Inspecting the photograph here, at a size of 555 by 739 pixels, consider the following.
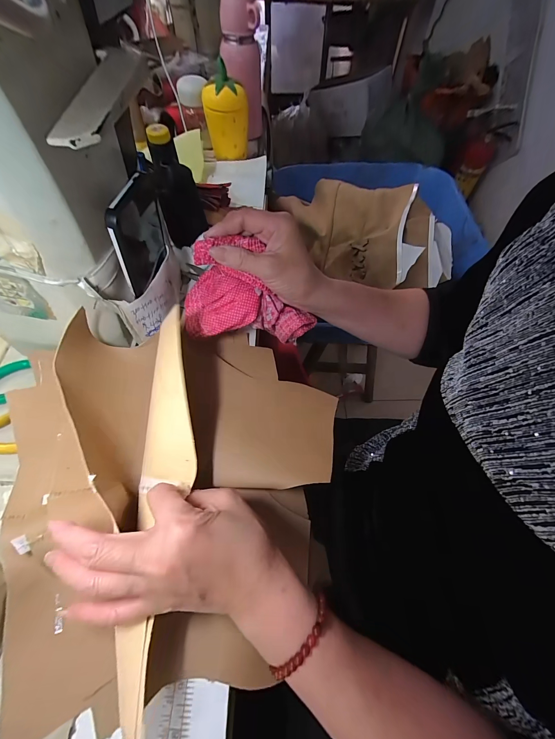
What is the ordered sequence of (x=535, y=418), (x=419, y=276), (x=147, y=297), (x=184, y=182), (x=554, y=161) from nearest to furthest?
(x=535, y=418), (x=147, y=297), (x=184, y=182), (x=419, y=276), (x=554, y=161)

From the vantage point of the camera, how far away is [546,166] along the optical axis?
4.508ft

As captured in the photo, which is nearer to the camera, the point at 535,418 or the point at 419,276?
the point at 535,418

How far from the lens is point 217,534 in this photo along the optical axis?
0.191 metres

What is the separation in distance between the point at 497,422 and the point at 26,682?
0.381 m

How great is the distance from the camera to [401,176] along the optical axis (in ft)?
2.725

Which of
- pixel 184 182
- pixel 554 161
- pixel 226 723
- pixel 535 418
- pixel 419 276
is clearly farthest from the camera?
pixel 554 161

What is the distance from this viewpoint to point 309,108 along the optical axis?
1557 millimetres

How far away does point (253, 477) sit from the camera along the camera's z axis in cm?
27.4

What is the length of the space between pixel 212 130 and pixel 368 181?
496mm

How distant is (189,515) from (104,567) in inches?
2.16

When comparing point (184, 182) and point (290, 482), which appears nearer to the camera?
point (290, 482)

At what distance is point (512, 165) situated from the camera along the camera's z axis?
135.3cm

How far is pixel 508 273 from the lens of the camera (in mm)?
195

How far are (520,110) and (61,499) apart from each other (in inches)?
80.93

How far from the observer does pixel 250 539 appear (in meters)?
0.201

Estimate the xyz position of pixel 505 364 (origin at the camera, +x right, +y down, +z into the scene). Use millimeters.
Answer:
(145, -3, 185)

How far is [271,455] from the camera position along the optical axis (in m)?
0.298

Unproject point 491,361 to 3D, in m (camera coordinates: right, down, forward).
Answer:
(0.142, -0.005, 0.193)

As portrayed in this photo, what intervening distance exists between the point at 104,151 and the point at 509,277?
0.390 meters

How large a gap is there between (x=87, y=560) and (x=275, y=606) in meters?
0.120

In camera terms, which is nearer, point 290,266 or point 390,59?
point 290,266

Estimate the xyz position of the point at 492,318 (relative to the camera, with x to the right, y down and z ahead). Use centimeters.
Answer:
(15.1, -3.6, 20.3)
